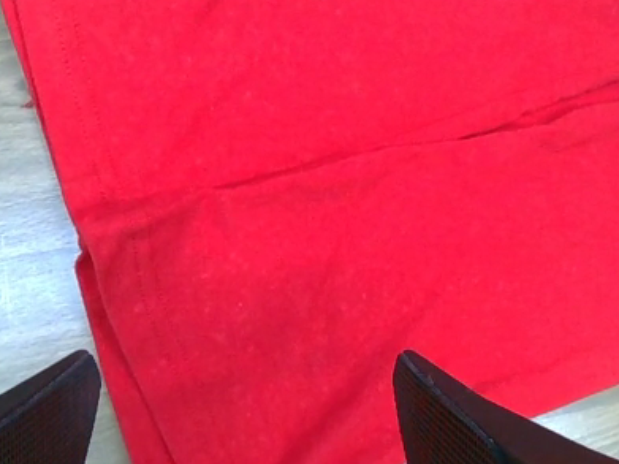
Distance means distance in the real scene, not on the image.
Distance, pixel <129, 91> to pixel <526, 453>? approx. 0.201 m
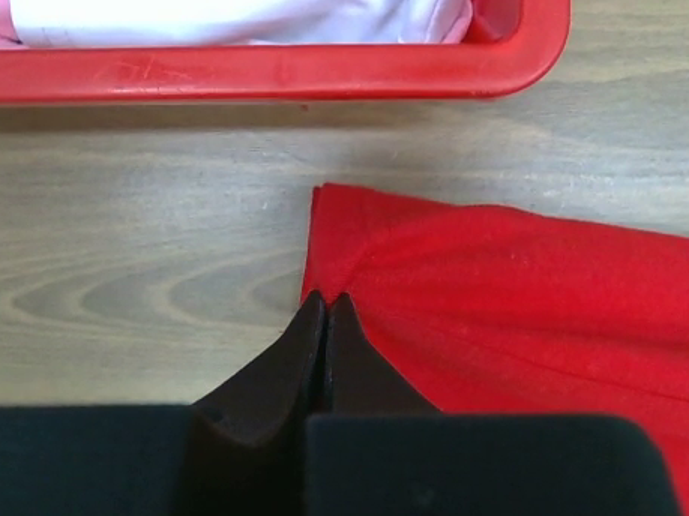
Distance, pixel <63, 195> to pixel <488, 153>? approx. 0.170 m
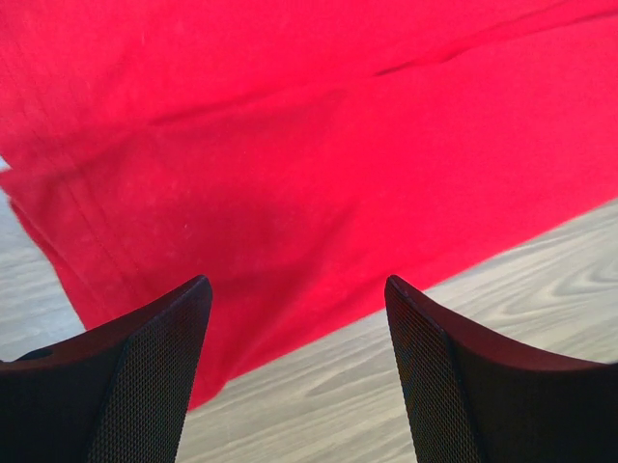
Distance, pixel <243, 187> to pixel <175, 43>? approx. 0.065 m
